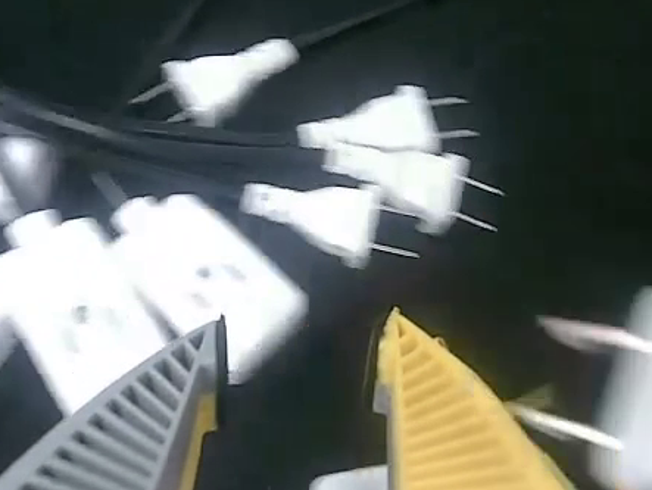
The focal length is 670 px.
| lens-to-point at (604,437) distance (centimetres) | 19 |
| distance from camera to the point at (330,53) (centimetres) | 23 |
| camera-to-point at (560,203) distance (centimetres) | 21 |
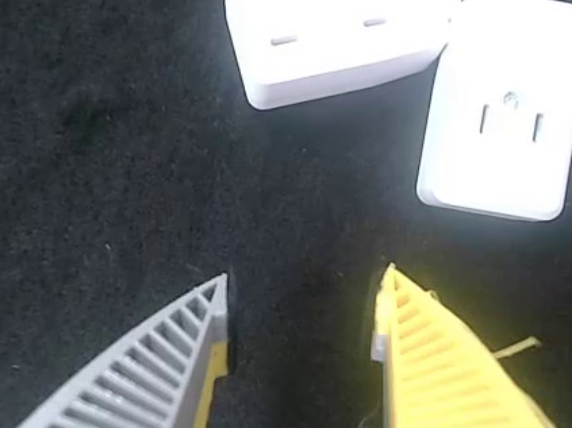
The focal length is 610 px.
| lens-to-point at (392,312) distance (centimetres) | 11 |
| distance from camera to the point at (206,111) (centimetres) | 15 |
| camera-to-point at (284,146) distance (centimetres) | 15 |
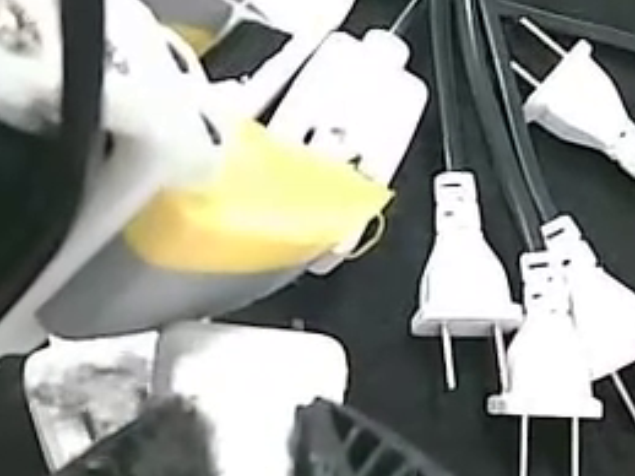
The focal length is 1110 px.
| lens-to-point at (121,231) distance (centimetres) | 12 |
| distance from camera to the point at (337,77) (centimetres) | 25 |
| camera-to-point at (596,133) distance (centimetres) | 27 |
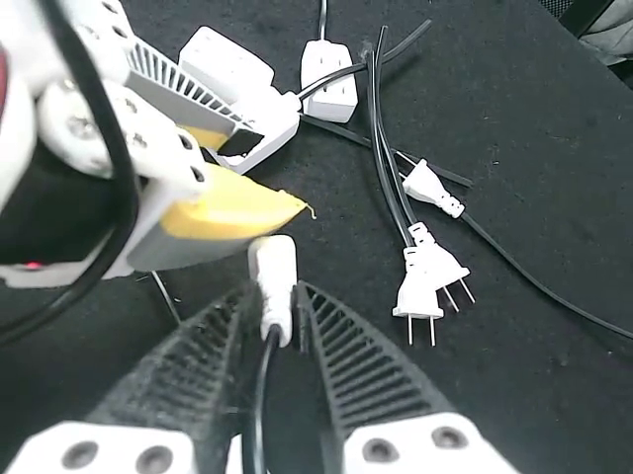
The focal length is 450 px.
| lens-to-point at (524,18) distance (centimetres) | 37 |
| distance from camera to the point at (373,233) (centimetres) | 25 |
| camera-to-point at (422,404) distance (centimetres) | 9 |
